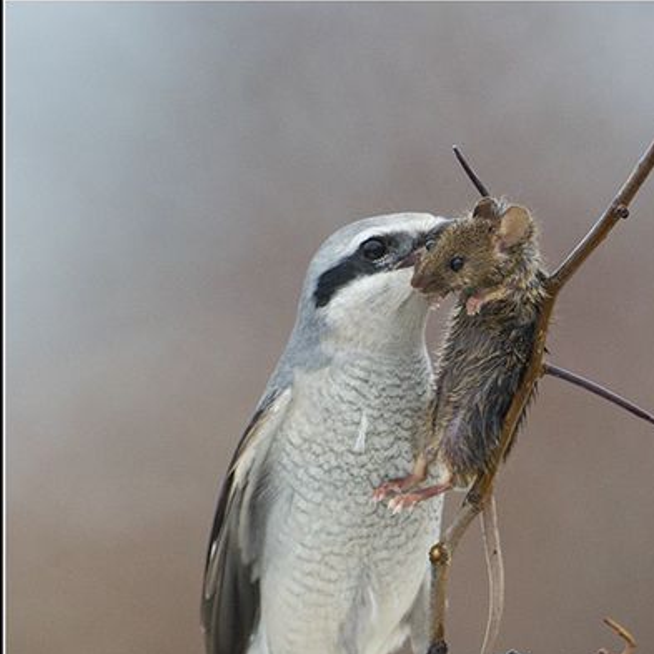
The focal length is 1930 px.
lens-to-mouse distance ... 56 centimeters.
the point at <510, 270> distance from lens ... 55 centimeters.
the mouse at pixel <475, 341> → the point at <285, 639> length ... 28 centimeters.
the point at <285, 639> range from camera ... 81 centimeters.
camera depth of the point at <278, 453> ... 78 centimeters.
